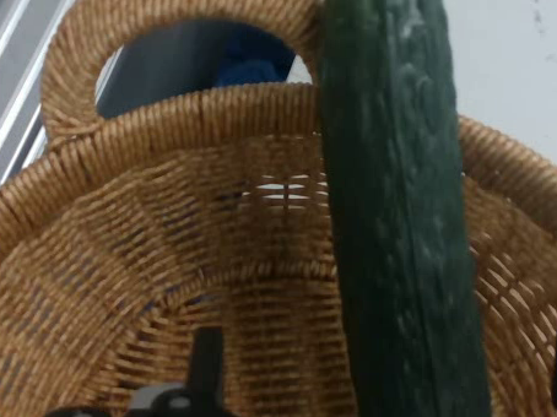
Estimate the depth separation of the surface at <144, 134> relative to the cucumber near <400, 204>. (in cm) Answer in a sentence. Answer: The gap is 5.4 cm.
Please report the distance between the lens and the surface at <195, 59>. (in cm) Tell me briefly. Answer: Roughly 64.2 cm.
Which is further off, the surface at <5, 59> or the surface at <288, 229>? Answer in a sentence. Answer: The surface at <5, 59> lies farther out.
I wonder if the surface at <353, 77> is further away from the camera than the surface at <72, 358>. Answer yes or no. Answer: no
